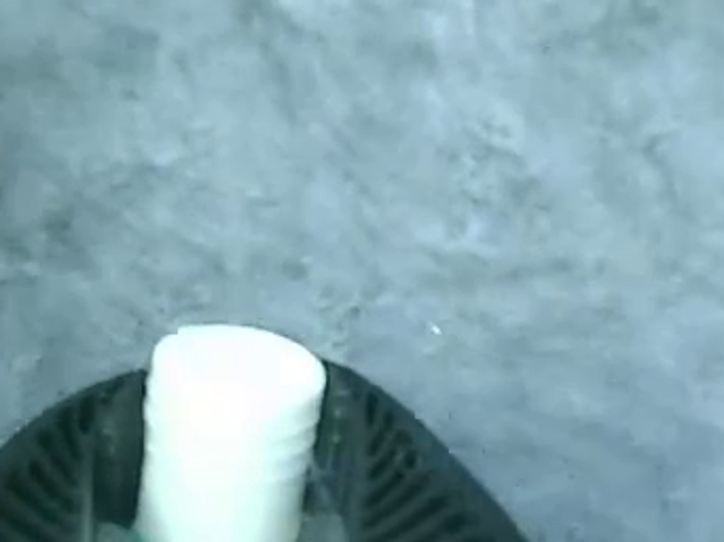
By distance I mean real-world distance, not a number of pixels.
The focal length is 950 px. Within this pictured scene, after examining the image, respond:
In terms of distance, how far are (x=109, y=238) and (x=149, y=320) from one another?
0.012 metres

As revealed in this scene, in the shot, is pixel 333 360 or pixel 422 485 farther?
pixel 333 360

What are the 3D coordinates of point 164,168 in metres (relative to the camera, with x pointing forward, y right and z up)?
(0.118, -0.025, 0.013)

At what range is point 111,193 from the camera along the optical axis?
12.0 cm

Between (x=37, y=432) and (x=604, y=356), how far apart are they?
0.070 m

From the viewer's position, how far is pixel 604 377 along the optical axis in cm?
12.6

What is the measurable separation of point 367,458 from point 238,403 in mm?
16

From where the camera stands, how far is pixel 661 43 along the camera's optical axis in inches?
4.40

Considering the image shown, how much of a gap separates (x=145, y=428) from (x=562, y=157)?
0.060 metres

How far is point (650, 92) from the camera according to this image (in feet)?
0.374

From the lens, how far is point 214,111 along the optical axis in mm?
116

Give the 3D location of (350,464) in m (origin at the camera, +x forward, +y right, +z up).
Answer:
(0.110, -0.001, -0.022)

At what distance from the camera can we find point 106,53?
11.3 cm

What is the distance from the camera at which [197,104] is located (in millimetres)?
115

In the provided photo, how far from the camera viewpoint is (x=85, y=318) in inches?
4.94

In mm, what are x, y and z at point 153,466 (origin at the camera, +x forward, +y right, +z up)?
(112, -24, -23)

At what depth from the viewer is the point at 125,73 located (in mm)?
114

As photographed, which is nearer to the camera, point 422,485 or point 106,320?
point 422,485

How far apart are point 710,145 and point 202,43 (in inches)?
2.41
